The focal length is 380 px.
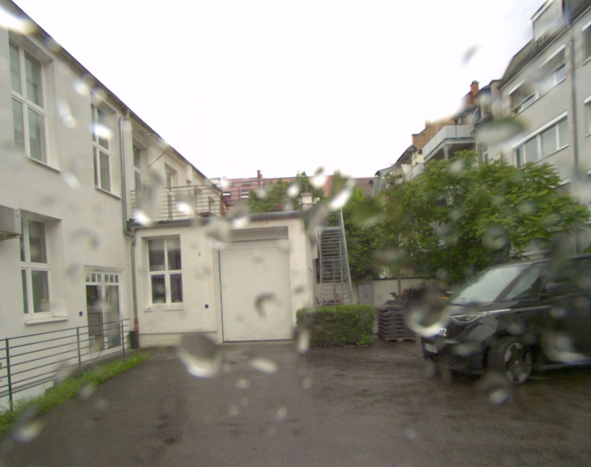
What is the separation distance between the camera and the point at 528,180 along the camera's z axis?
1800cm

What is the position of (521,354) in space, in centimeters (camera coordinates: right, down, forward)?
(320, 173, 532)

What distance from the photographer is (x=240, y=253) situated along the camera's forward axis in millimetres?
12813

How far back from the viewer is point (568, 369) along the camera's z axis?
5244 mm

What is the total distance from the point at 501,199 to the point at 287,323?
35.6 ft

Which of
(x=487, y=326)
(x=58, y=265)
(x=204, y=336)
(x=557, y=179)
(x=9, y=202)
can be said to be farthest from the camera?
(x=557, y=179)

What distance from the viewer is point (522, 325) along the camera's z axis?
5.37m

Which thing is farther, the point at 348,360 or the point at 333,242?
the point at 333,242

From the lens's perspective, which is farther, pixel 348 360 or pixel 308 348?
pixel 308 348

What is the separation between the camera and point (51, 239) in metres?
9.25

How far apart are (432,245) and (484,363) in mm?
12400

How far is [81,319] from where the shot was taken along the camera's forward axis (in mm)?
9547

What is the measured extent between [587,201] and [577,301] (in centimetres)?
1399

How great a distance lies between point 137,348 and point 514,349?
1041cm

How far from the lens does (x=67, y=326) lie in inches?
355

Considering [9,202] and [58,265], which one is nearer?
[9,202]

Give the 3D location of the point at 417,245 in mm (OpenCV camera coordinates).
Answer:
(5374, 647, 17290)

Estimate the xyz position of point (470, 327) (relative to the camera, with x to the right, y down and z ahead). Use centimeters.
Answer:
(256, 140, 555)

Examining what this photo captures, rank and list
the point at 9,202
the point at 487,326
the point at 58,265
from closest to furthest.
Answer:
the point at 487,326
the point at 9,202
the point at 58,265

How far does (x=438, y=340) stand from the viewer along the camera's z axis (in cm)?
605

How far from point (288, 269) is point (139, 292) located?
4.92m

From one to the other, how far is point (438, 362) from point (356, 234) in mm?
17369

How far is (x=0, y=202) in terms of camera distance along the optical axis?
7668 millimetres
